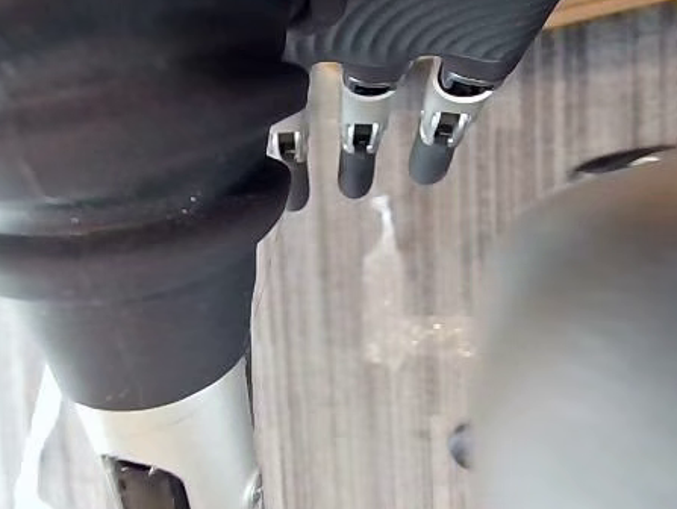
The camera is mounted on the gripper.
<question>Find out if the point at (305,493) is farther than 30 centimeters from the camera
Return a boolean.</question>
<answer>true</answer>
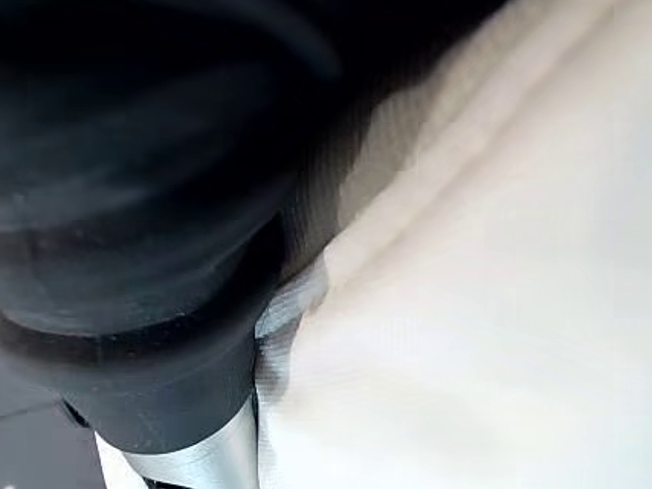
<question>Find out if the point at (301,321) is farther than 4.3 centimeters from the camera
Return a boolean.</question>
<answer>true</answer>
